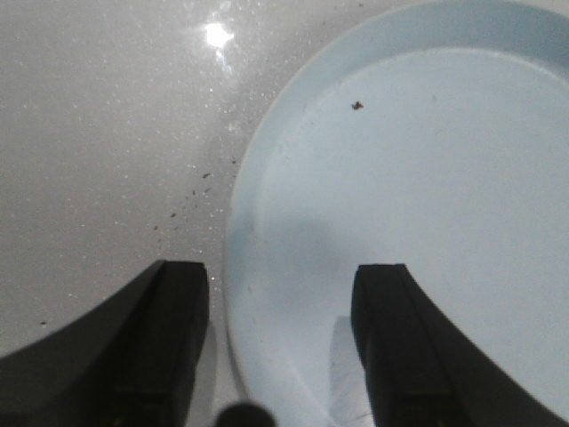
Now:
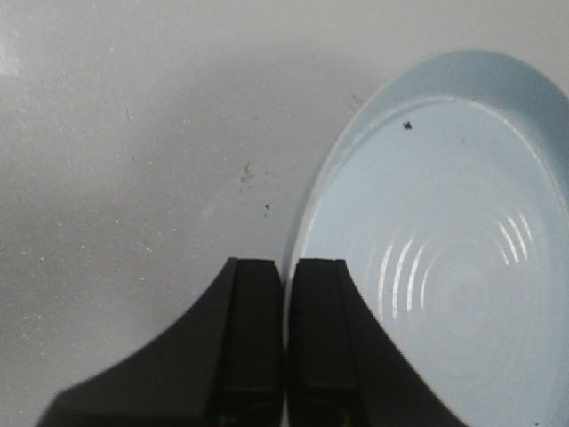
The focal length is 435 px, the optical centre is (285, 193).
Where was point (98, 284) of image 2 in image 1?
out of view
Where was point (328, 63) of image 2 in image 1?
out of view
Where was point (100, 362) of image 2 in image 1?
out of view
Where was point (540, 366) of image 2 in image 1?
out of view
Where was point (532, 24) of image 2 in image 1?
out of view
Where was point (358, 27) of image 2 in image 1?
out of view
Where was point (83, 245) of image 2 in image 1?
out of view
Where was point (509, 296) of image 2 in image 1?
out of view
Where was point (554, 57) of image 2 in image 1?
out of view
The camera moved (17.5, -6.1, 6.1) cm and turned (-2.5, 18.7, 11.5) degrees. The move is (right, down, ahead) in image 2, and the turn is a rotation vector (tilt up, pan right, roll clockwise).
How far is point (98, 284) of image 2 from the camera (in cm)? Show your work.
Match in image 1: out of view, so can't triangulate
Estimated depth ≈ 15.9 cm
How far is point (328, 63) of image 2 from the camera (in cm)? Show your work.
Match in image 1: out of view, so can't triangulate
Estimated depth ≈ 21.3 cm
